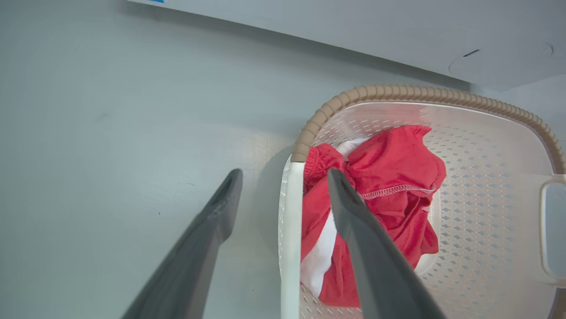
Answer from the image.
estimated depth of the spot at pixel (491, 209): 9.1 inches.
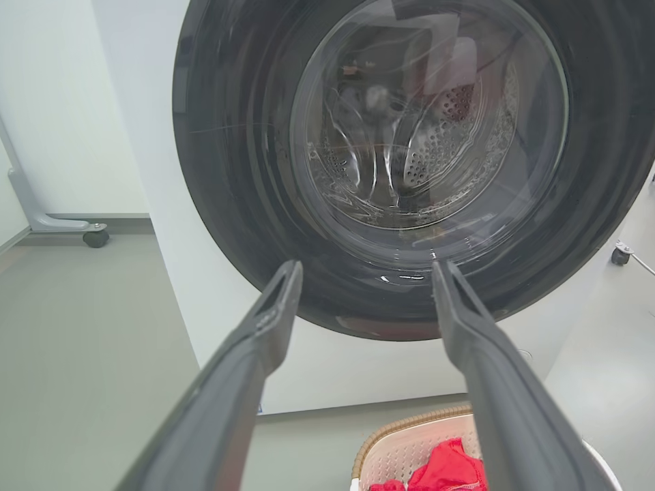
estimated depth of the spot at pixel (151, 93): 12.3 inches.
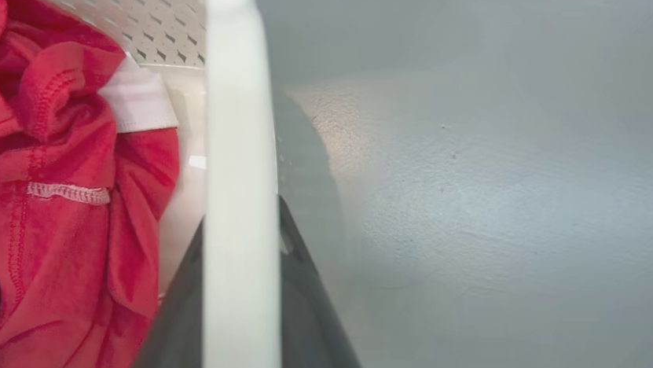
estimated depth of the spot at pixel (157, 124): 6.7 inches.
